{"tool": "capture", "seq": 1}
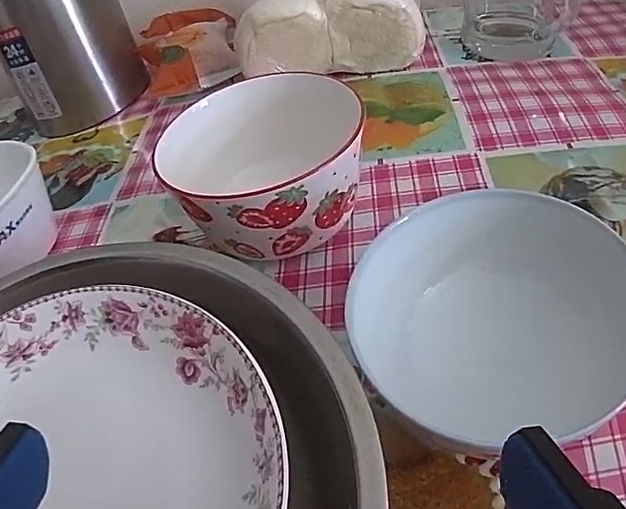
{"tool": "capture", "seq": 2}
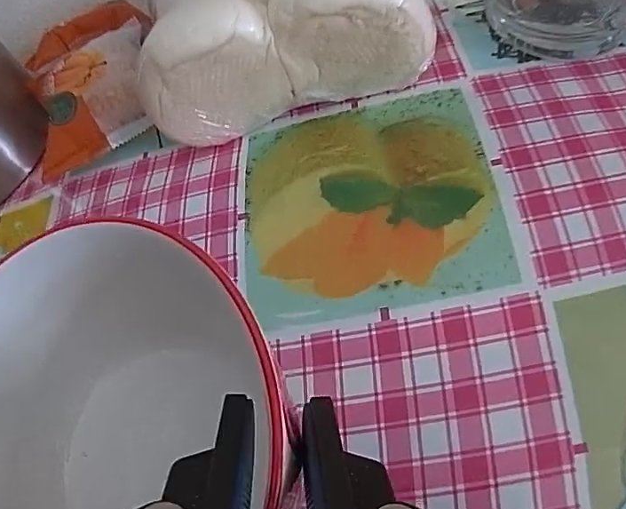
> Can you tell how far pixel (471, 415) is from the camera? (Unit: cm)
18.2
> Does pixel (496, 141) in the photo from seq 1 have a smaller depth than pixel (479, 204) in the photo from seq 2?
no
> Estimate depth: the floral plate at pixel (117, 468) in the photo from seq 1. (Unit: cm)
19.2
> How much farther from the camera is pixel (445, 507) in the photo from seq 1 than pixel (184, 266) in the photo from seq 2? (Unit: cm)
5.5
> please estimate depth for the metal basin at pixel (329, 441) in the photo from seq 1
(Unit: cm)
15.8
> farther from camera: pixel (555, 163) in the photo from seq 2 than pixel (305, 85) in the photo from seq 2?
no
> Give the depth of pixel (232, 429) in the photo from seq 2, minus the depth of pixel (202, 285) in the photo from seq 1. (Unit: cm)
-11.3
